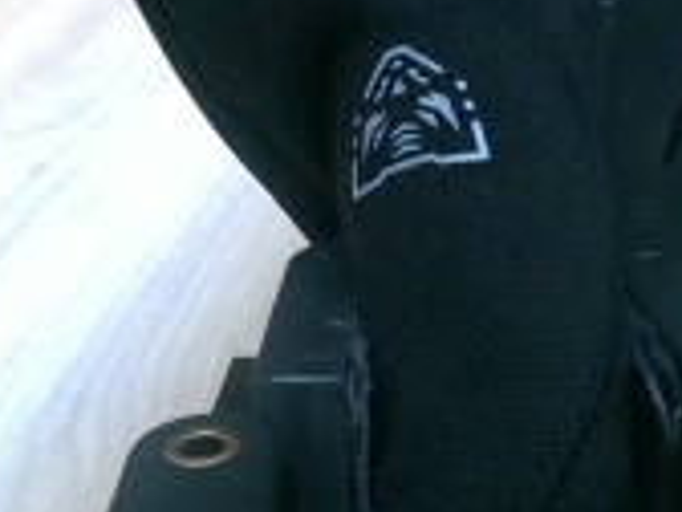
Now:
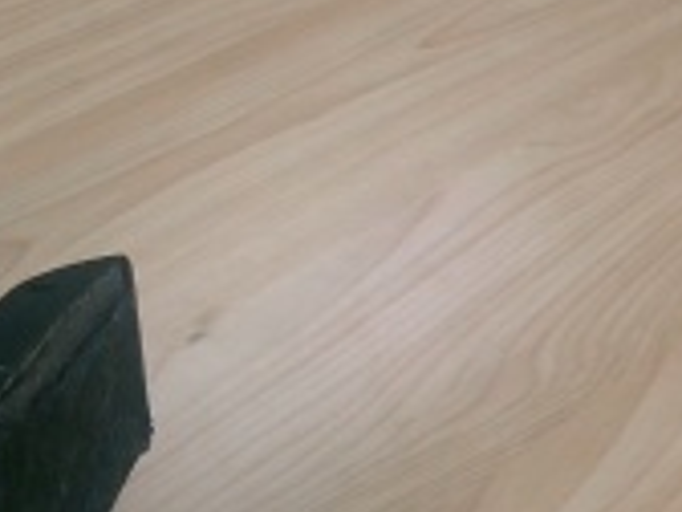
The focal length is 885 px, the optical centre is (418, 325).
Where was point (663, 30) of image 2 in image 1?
out of view
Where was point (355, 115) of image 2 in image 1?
out of view
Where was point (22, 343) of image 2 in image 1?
on the gripper
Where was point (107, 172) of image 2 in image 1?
out of view
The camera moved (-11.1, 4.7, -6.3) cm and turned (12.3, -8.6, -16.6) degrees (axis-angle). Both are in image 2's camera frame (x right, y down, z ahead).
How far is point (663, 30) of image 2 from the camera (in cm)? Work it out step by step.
Match in image 1: out of view, so can't triangulate
Depth by eye ≈ 38.8 cm
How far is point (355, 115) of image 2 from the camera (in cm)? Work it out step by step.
Match in image 1: out of view, so can't triangulate
Depth by eye ≈ 34.5 cm
